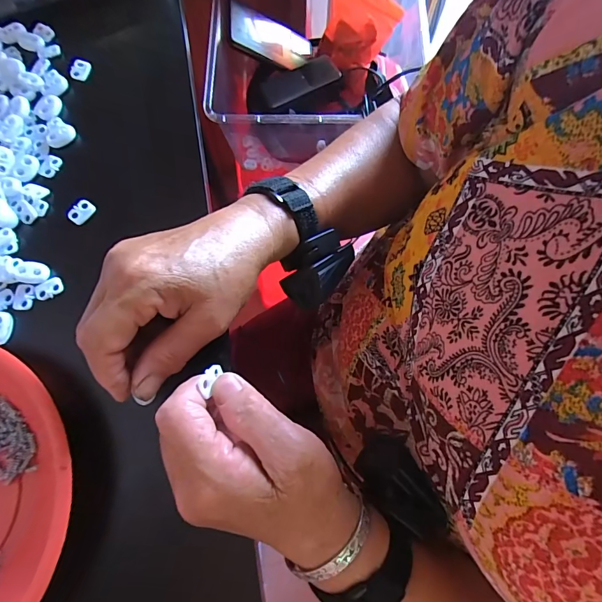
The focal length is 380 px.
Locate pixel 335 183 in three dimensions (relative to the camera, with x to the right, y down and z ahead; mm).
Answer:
(26, -88, 285)

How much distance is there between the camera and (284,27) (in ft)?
2.069

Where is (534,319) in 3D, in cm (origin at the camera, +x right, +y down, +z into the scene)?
(10.2, 0.8, 16.5)

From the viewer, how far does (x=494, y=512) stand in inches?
6.80

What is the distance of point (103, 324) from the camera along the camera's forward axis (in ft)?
0.629

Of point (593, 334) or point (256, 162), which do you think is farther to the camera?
point (256, 162)

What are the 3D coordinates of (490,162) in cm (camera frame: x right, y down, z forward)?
(9.1, -6.6, 18.1)

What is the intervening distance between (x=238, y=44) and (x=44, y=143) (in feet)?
1.263

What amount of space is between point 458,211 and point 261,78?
20.65 inches

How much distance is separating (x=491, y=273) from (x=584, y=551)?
11.7 centimetres

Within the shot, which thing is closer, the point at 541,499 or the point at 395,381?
the point at 541,499

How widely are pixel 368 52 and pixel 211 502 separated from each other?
722 millimetres

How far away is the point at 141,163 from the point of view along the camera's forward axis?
36.0cm

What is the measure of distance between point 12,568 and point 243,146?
1.903 feet

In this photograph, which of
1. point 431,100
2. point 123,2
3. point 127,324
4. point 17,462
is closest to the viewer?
point 127,324

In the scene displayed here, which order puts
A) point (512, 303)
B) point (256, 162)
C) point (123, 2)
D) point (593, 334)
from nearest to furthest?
point (593, 334) < point (512, 303) < point (123, 2) < point (256, 162)

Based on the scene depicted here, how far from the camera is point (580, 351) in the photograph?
150mm

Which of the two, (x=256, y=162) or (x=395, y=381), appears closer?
(x=395, y=381)

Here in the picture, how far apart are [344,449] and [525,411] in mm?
225

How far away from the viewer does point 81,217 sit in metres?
0.283

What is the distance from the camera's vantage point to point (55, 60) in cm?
32.5

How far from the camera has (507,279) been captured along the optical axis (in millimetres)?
173

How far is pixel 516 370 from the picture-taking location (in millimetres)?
170
